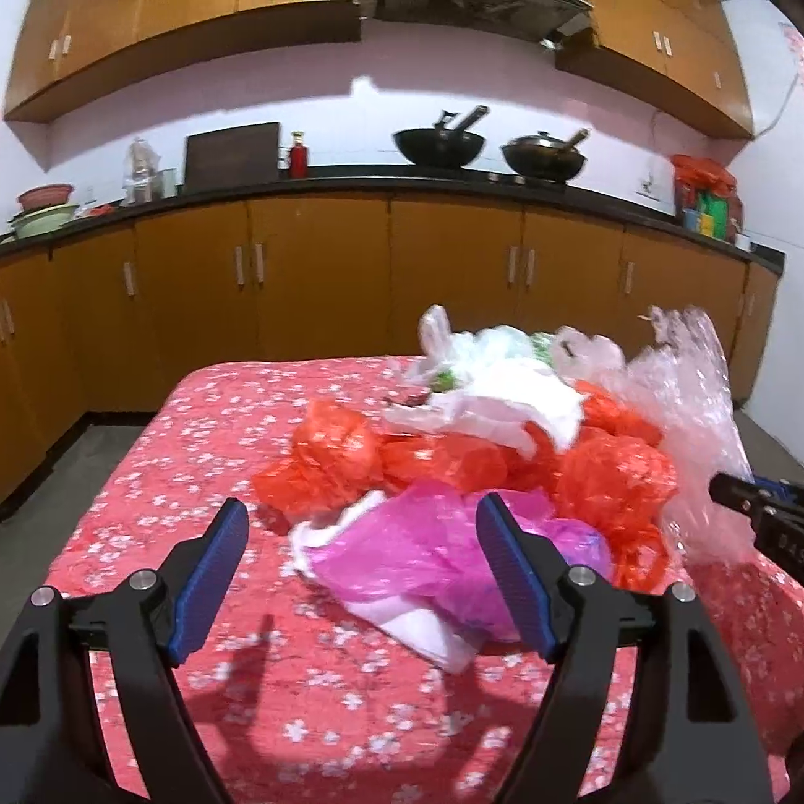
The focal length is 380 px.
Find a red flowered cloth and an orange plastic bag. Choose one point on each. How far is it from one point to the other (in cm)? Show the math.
Red flowered cloth: at (301, 699), depth ≈ 12.2 cm
Orange plastic bag: at (335, 462), depth ≈ 20.0 cm
Offset in the image plane ≈ 9.3 cm
Depth offset = 20.0 − 12.2 = 7.8 cm
Total distance = √(offset in the image plane² + depth offset²) = √(9.3² + 7.8²) = 12.1 cm
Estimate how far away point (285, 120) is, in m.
1.205
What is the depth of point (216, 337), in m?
1.061
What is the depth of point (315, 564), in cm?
14.7
